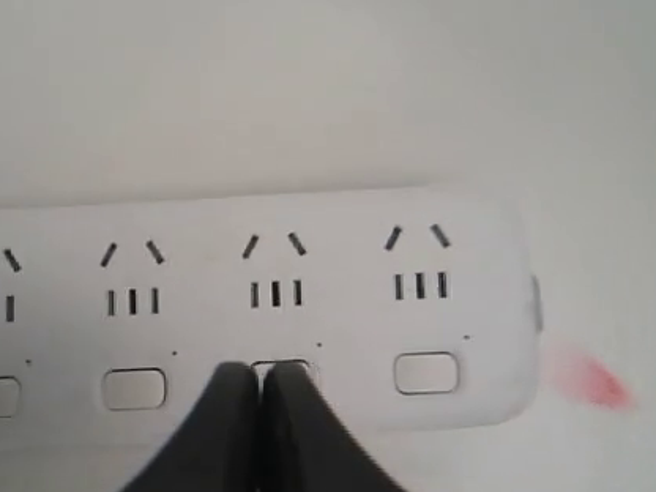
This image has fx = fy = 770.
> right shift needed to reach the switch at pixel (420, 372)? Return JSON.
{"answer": true}
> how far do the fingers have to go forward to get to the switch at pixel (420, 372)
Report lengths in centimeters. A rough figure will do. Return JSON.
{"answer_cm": 9}
